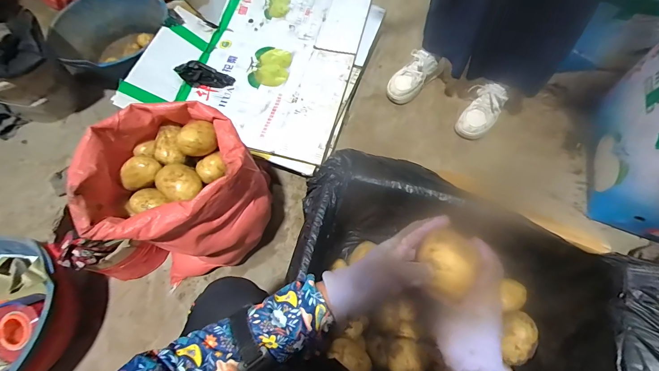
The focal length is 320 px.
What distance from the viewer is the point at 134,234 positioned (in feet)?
1.848

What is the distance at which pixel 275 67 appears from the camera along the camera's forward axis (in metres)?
1.050

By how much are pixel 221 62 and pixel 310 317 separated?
37.51 inches

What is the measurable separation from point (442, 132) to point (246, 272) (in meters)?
0.738

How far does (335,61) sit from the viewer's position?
1.046m

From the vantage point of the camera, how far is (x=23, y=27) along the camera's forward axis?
83.4 cm

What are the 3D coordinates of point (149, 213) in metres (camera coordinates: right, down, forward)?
(-0.329, 0.051, 0.577)

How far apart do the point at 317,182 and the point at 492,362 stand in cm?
39.2

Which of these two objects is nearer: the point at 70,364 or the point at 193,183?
the point at 193,183

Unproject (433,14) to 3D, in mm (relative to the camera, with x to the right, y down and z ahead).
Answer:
(300, -496, 915)

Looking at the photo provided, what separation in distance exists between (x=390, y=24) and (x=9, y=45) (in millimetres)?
1168

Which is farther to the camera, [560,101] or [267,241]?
[560,101]

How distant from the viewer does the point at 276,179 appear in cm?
97.6

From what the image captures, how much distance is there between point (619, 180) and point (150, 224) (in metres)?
1.049

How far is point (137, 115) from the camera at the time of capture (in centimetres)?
62.5

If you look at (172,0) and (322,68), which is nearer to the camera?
(322,68)

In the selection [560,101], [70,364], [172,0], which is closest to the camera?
[70,364]

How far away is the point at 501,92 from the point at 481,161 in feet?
0.704

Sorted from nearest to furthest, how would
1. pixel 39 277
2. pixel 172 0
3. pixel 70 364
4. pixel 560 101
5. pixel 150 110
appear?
pixel 150 110 < pixel 39 277 < pixel 70 364 < pixel 560 101 < pixel 172 0

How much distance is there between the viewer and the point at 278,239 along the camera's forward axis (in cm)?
91.6

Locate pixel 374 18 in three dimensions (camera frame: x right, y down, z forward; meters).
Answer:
(0.162, -0.599, 1.134)

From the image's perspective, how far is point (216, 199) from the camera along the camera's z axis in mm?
592

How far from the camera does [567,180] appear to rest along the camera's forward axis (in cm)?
86.5
